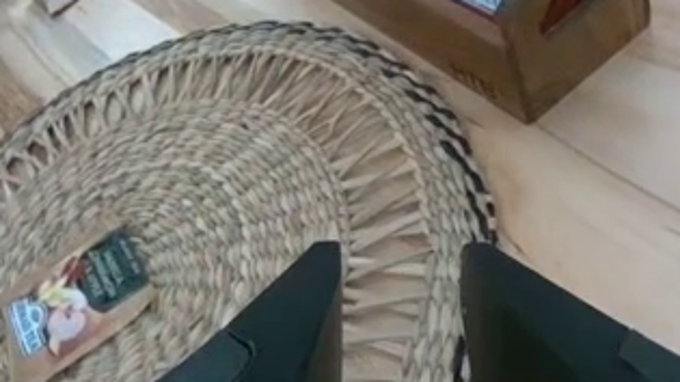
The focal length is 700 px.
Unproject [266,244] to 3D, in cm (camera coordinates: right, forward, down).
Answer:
(-3.3, 31.4, 2.4)

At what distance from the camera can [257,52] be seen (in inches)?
16.01

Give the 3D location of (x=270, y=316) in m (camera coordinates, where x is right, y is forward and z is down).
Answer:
(-0.008, 0.080, 0.014)

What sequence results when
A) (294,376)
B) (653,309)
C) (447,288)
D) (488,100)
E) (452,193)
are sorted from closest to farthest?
(294,376), (653,309), (447,288), (452,193), (488,100)

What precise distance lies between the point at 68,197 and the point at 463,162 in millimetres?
229

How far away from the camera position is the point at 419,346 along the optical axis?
254mm

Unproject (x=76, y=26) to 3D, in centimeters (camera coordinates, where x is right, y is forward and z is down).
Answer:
(-20.6, 53.8, -12.8)

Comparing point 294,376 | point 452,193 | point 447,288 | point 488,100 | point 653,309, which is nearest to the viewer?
point 294,376

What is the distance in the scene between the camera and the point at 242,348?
2.84 inches

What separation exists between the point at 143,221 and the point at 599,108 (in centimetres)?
22.4

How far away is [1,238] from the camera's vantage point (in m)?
0.399

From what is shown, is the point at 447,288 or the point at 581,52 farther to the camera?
the point at 581,52

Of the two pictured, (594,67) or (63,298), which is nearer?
(594,67)

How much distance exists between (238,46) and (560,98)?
202 mm

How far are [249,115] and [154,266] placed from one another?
96mm

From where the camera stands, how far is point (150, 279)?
327mm

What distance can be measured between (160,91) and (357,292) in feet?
0.697

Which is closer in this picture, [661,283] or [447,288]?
[661,283]

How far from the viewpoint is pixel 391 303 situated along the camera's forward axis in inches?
10.65

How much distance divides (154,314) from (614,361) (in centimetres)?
27.1

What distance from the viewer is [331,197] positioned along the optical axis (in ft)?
1.035

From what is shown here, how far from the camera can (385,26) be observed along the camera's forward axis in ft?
1.214

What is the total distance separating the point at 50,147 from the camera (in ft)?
1.430
